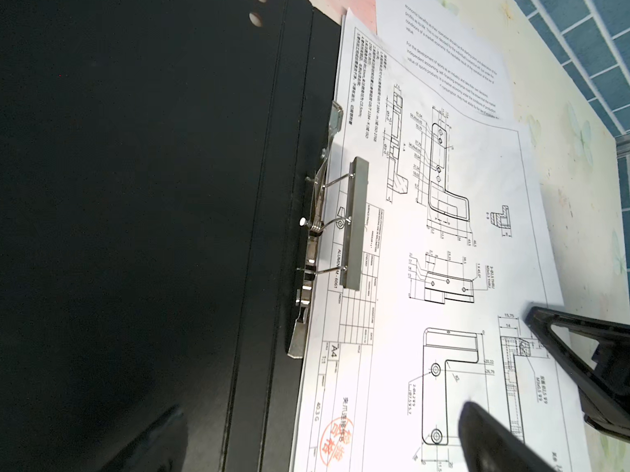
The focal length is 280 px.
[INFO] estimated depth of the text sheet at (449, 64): 10.6 inches
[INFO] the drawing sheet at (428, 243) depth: 8.2 inches
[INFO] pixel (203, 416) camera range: 4.6 inches
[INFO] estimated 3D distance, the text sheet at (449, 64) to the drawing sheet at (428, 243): 6.9 inches
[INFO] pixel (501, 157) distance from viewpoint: 11.4 inches
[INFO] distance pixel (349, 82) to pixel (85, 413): 8.3 inches
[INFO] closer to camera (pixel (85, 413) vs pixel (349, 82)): pixel (85, 413)
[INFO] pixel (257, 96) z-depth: 6.0 inches
